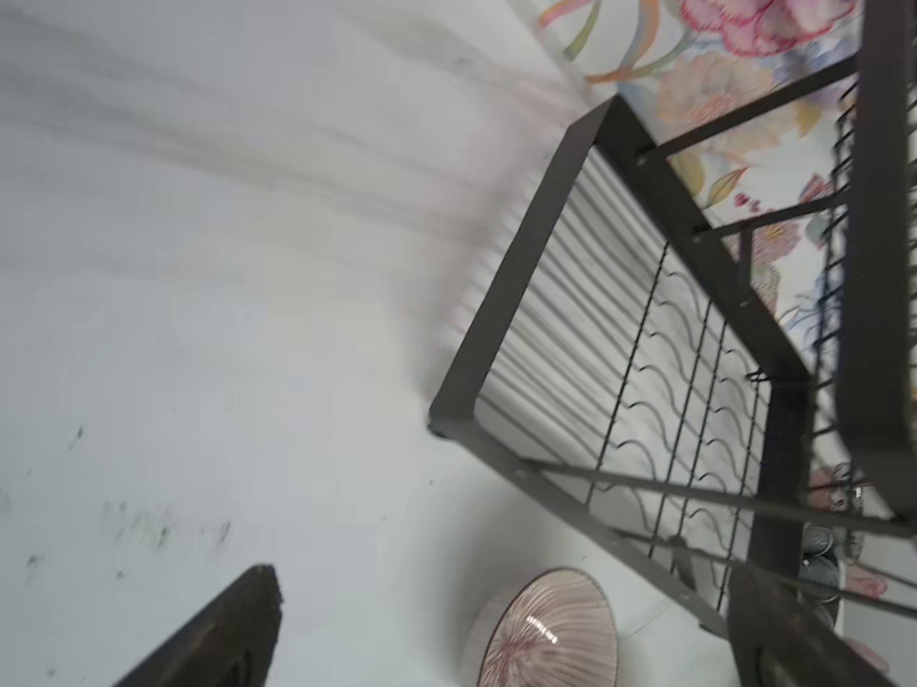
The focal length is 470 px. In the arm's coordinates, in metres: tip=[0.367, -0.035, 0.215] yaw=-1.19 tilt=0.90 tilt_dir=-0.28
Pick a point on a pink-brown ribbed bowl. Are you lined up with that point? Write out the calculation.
Pink-brown ribbed bowl: pixel (541, 651)
Where the gripper would land if it went straight down: (267, 500)
Offset right in the image ≈ 0.178 m
Offset up in the image ≈ -0.106 m
Image right, in the arm's axes = (cos(yaw), sin(yaw)) = (cos(-1.19), sin(-1.19)) = (0.372, -0.928)
Image up, in the arm's axes = (-sin(yaw), cos(yaw)) = (0.928, 0.372)
Move = offset right × image right + offset up × image up = 0.178 × (0.372, -0.928) + (-0.106) × (0.928, 0.372) = (-0.032, -0.205) m
New position = tip + move = (0.367, -0.035) + (-0.032, -0.205) = (0.335, -0.240) m
Distance to move = √((-0.032)² + (-0.205)²) = 0.207 m
Lined up (within 0.02 m)? 0.207 ≥ 0.02, so no
